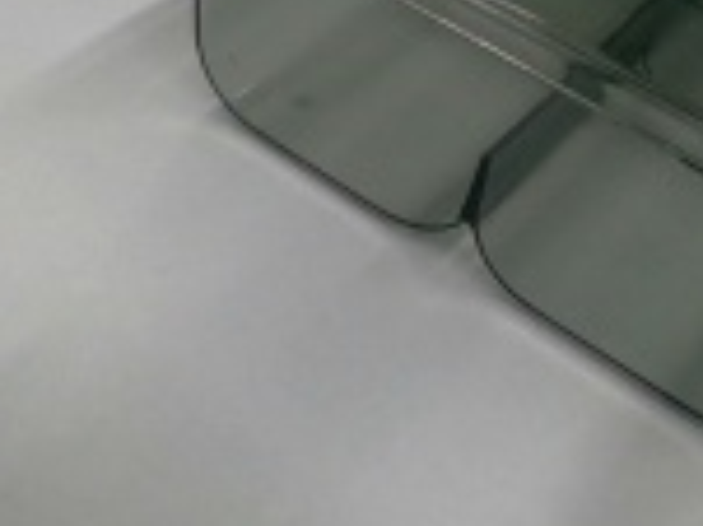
What's the distance from my viewpoint to the divided box located at (677, 39) in meters? -> Estimated at 0.209m.
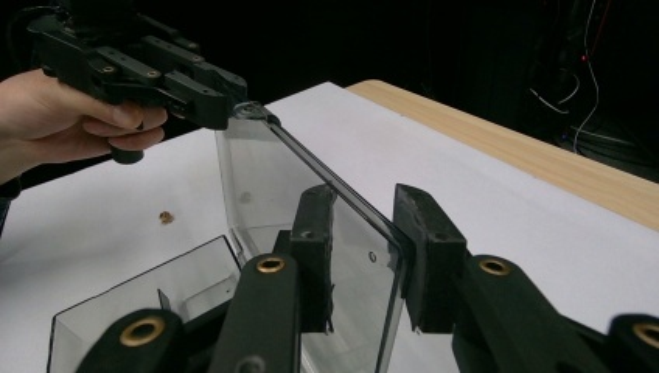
What's the distance from my viewpoint to the small brown crumb located at (165, 216) in meters? -> Estimated at 0.365m.
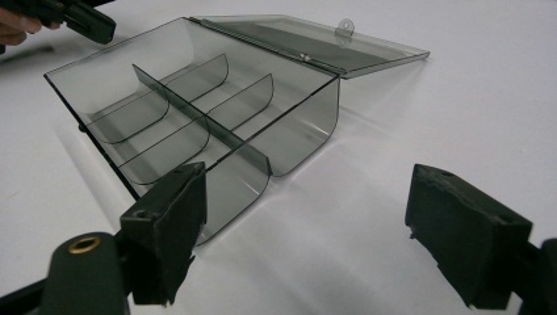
What's the distance from my viewpoint to the spot at (315, 265) in meters? -> Estimated at 0.136m.
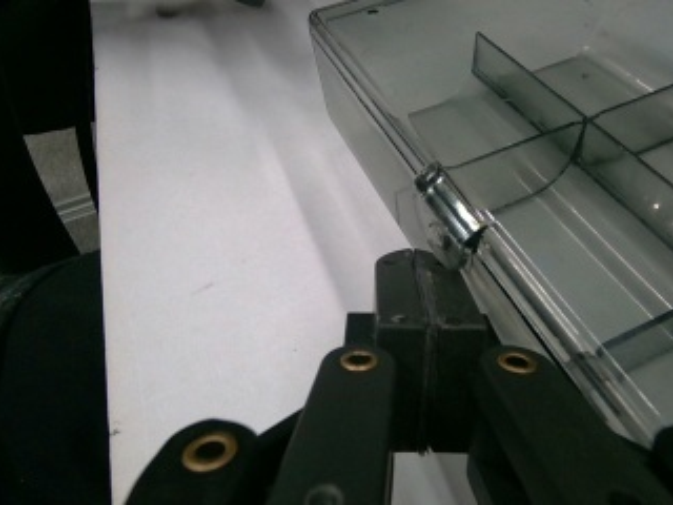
What's the distance from my viewpoint to the spot at (619, 66) in meters? -> Estimated at 0.181m.
